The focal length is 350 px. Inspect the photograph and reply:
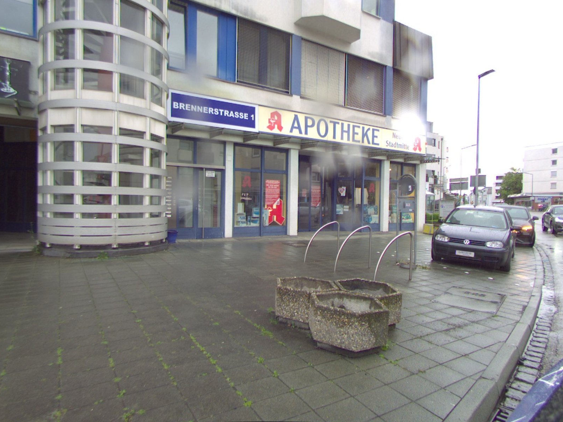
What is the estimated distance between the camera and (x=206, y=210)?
1248 cm

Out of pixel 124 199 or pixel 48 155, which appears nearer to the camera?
pixel 48 155

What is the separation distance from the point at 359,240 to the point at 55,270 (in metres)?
9.06

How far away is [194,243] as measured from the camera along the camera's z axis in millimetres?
9955

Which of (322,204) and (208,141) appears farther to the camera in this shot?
(322,204)

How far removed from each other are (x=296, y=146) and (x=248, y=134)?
1.99 metres

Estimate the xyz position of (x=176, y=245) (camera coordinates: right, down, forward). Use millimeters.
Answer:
(-2843, 901, 9338)

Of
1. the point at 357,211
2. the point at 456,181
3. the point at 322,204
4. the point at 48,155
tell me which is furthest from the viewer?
the point at 456,181

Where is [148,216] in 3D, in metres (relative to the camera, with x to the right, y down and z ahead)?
(-3.75, 0.13, 9.73)

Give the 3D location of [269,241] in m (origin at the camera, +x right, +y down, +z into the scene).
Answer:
(-0.38, 0.91, 10.87)

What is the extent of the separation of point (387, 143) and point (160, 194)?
10116 mm

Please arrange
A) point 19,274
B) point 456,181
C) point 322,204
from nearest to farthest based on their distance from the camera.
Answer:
point 19,274 → point 322,204 → point 456,181

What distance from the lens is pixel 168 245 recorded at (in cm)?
886

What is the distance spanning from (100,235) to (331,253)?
217 inches

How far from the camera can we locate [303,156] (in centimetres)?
1435

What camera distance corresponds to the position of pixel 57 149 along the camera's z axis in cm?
855

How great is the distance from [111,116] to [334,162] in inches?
393

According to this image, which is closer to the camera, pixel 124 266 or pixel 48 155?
pixel 124 266

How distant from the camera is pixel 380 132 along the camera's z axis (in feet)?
48.3

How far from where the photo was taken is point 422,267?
7878 mm

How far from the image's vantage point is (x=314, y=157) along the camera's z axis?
14742mm

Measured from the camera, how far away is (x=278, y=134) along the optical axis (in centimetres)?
1209

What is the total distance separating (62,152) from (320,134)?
8305mm
